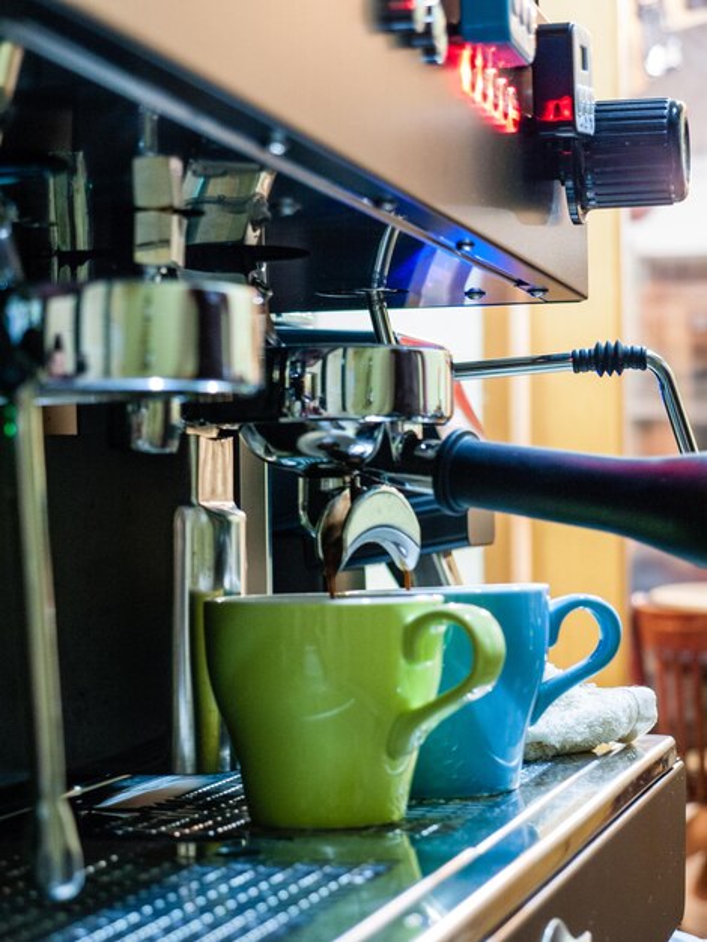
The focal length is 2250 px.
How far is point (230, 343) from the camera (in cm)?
67.3
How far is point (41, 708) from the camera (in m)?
0.653
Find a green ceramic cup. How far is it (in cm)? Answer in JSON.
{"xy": [337, 697], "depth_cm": 80.7}
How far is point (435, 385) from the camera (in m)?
0.834
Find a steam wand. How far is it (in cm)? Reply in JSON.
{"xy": [596, 364], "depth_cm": 102.7}
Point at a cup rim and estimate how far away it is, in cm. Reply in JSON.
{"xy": [334, 599], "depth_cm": 84.3}
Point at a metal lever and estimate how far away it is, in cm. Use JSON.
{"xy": [45, 664], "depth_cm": 65.2}
